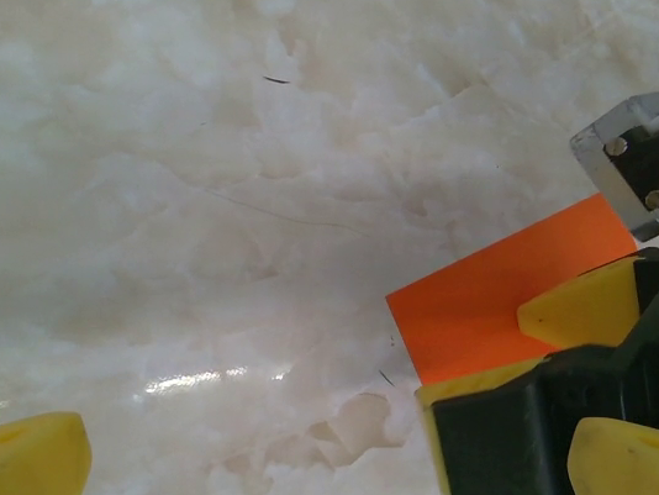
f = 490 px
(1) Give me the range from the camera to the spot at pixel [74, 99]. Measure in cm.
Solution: 18.7 cm
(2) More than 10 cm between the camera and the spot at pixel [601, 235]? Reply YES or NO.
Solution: YES
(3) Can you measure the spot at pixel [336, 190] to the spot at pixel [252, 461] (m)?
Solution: 0.121 m
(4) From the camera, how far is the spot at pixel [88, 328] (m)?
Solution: 0.172 m
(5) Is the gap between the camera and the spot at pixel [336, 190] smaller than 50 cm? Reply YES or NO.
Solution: YES
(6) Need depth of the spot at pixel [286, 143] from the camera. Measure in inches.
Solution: 8.7 in
